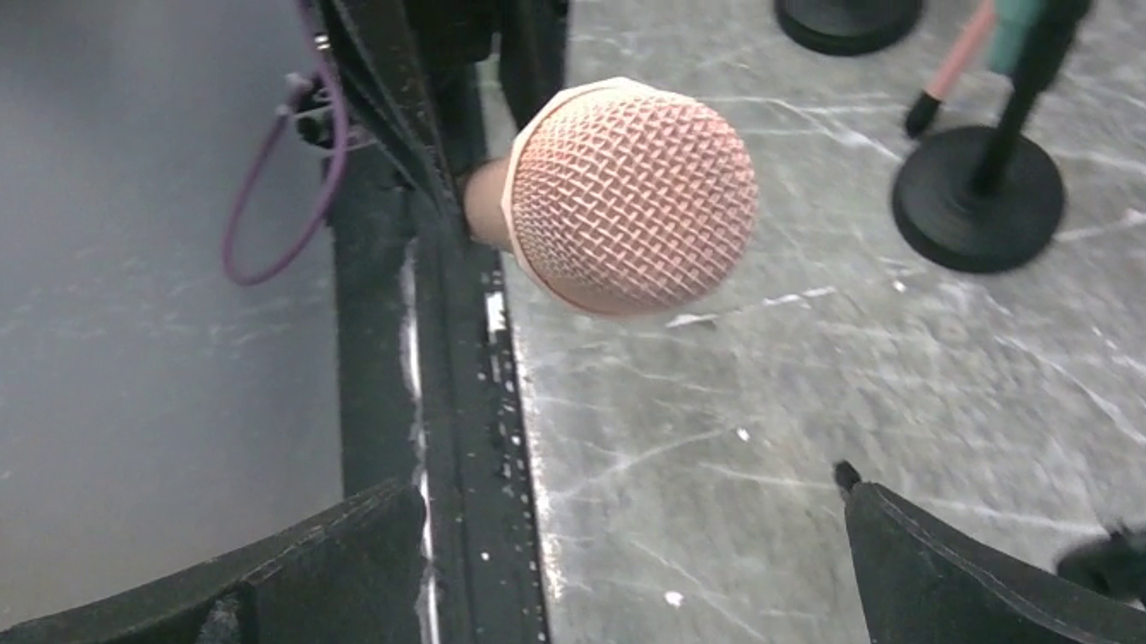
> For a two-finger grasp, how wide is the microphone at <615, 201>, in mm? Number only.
50
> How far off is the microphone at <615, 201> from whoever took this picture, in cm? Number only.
13.5
